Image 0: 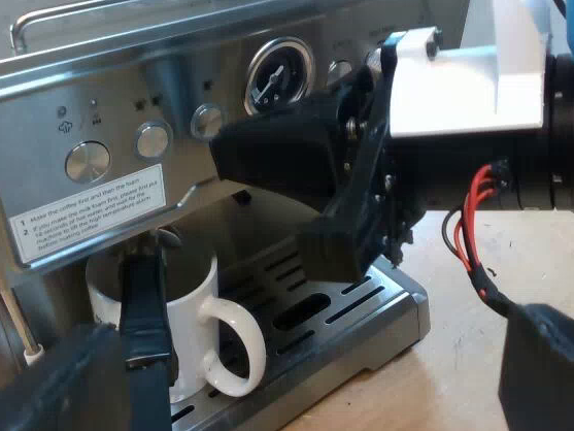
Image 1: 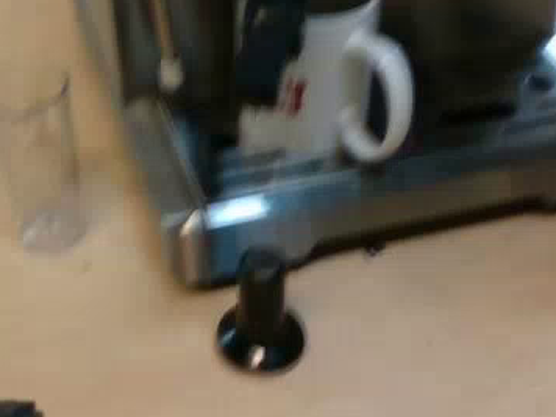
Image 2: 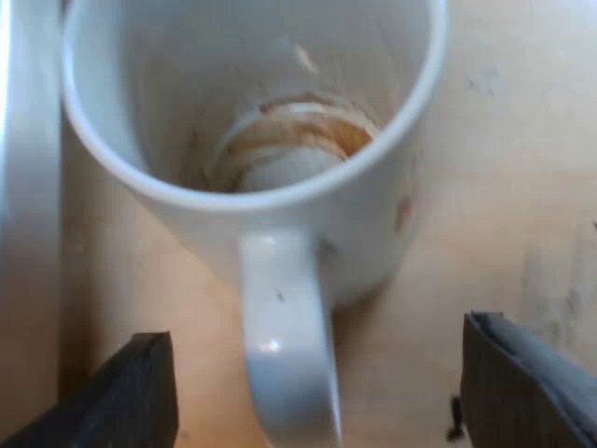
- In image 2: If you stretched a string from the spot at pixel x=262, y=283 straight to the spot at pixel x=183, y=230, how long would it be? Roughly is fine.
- 25 mm.
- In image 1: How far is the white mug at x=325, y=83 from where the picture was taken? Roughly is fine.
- 531 mm.
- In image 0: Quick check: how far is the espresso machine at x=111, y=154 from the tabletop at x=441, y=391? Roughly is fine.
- 359 mm.
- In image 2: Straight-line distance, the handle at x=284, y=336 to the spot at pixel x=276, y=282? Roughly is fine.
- 11 mm.
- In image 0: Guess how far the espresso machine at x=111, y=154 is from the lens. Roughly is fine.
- 268 mm.
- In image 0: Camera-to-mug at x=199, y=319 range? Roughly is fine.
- 386 mm.
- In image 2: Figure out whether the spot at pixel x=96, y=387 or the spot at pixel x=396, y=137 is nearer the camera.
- The spot at pixel x=96, y=387.
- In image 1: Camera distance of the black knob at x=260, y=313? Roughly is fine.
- 492 mm.
